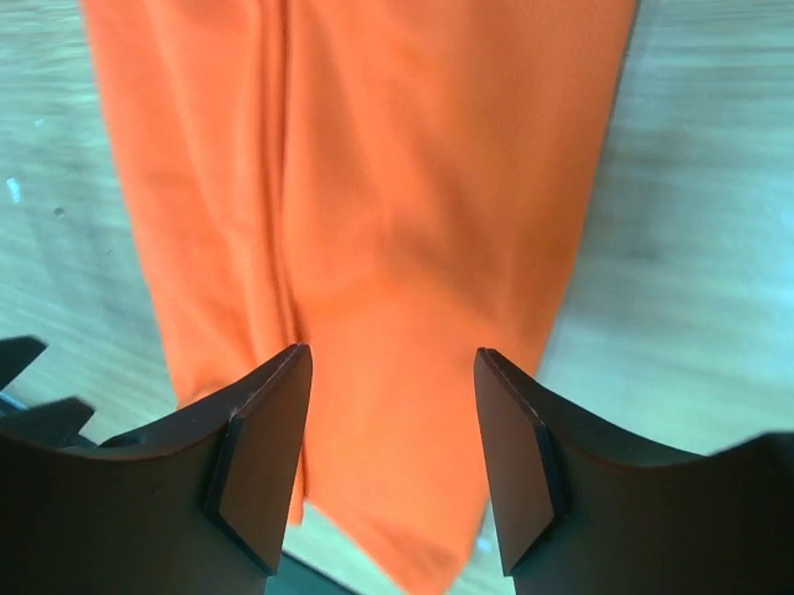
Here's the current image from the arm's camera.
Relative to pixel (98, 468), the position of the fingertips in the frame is higher.
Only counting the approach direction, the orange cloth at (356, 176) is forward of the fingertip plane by 0.066 meters.
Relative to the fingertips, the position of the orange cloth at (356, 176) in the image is higher.
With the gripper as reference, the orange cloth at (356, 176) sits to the left.
